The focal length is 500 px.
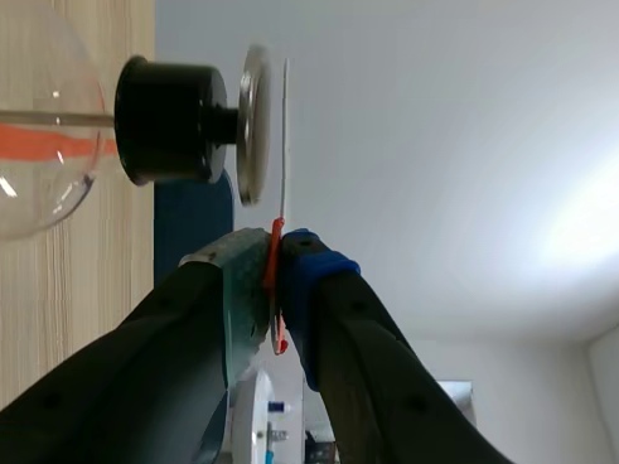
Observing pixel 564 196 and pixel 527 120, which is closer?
pixel 527 120

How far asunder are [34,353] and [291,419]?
93.96 inches

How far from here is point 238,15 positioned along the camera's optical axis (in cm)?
98.8

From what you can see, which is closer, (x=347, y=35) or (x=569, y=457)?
(x=347, y=35)

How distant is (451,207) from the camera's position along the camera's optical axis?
1.606 meters

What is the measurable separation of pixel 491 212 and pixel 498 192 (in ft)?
0.366

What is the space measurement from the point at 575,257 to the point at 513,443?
1.136 m

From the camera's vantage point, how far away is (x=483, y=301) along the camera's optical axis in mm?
2234

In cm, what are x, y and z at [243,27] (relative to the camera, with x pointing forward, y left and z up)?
(101.2, 13.4, 41.9)

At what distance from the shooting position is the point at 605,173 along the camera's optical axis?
1.422m

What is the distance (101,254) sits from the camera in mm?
399

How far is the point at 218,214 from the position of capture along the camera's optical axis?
614 mm

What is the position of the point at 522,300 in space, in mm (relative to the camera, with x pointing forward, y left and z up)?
(2213, -970, -313)

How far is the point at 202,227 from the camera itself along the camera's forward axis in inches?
23.63

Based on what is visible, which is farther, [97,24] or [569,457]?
[569,457]

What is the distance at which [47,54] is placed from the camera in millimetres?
307

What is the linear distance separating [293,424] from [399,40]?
2031mm
